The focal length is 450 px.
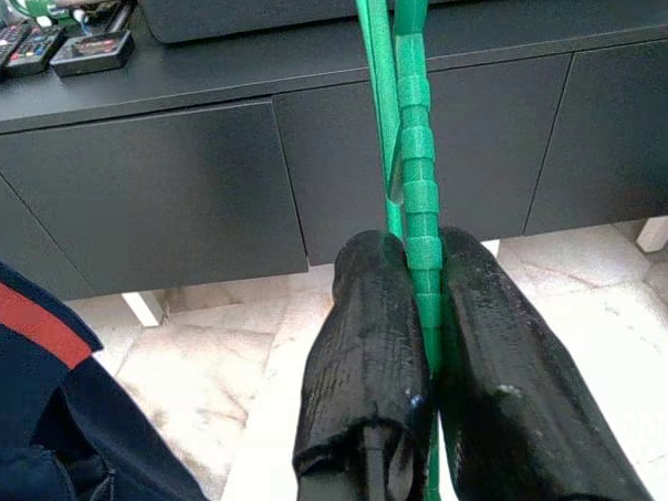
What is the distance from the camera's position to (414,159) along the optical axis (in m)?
0.080

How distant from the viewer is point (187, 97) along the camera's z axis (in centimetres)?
53.5

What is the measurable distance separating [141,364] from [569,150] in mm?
865

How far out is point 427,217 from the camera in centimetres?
7.8

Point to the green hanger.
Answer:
(413, 176)

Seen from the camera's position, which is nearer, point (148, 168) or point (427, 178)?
point (427, 178)

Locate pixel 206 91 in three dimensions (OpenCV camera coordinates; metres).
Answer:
(-0.151, -0.189, 0.529)

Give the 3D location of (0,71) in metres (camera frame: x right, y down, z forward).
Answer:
(-0.449, -0.241, 0.606)

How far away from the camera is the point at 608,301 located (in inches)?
35.07

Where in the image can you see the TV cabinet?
(186,176)

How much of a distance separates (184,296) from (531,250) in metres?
0.784

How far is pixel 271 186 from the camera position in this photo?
2.097ft

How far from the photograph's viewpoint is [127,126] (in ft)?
1.824

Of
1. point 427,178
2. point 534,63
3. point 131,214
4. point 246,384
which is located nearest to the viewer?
point 427,178

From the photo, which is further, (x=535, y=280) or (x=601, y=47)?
(x=535, y=280)

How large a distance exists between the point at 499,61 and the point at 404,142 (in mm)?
528

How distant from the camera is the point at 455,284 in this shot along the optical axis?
0.070 meters

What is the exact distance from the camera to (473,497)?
0.206ft
